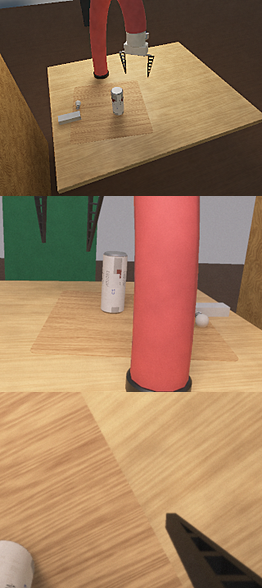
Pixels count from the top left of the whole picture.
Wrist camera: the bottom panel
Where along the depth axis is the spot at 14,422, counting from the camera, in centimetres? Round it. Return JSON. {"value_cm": 28}
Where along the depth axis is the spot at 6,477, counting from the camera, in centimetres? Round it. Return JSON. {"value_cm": 29}
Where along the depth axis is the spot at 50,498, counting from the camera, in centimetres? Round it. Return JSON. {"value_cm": 31}
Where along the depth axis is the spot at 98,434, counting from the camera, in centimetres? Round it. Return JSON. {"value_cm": 29}
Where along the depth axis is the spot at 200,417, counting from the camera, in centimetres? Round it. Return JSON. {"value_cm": 30}
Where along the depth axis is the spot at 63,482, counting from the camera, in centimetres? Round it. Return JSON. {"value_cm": 30}
